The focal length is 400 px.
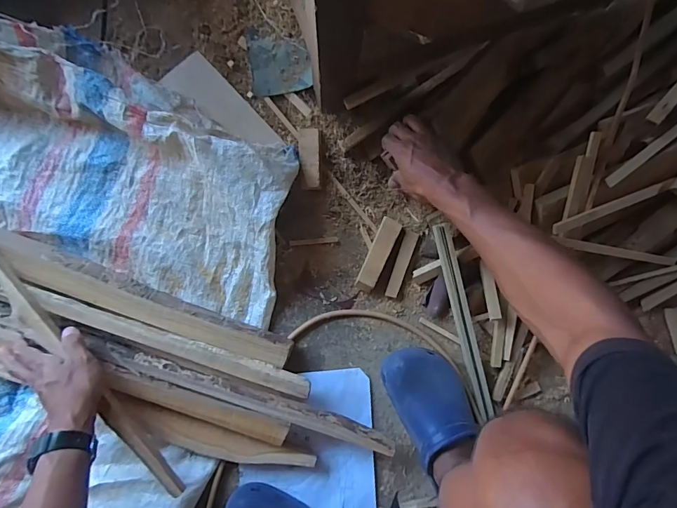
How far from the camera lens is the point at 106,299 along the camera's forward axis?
1.945 feet

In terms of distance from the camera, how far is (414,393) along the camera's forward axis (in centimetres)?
57.0

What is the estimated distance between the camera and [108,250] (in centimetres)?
61.3

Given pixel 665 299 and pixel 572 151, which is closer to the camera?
pixel 572 151

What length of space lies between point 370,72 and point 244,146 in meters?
0.196

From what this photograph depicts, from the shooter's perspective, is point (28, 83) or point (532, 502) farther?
point (28, 83)

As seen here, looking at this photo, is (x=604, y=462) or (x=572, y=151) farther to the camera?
(x=572, y=151)

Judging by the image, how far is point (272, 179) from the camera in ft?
1.828

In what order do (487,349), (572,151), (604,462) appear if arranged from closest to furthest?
(604,462) < (572,151) < (487,349)

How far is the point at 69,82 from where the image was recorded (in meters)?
0.565

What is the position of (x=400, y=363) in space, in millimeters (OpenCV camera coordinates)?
(96, 164, 584)

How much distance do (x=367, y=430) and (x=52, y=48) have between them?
2.250 ft

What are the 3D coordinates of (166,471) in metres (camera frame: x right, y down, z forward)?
(-0.222, 0.286, 0.547)

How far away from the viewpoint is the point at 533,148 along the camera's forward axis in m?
0.609

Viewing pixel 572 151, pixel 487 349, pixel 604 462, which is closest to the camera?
pixel 604 462

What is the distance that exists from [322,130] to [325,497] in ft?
1.871

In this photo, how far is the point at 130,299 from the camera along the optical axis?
59.9cm

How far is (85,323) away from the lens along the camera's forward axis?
574mm

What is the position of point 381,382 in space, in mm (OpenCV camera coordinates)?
(71, 204, 628)

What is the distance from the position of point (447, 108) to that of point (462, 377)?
0.420 m

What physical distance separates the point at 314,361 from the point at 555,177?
46.3cm

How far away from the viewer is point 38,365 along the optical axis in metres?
0.530

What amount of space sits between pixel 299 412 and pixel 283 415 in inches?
0.85
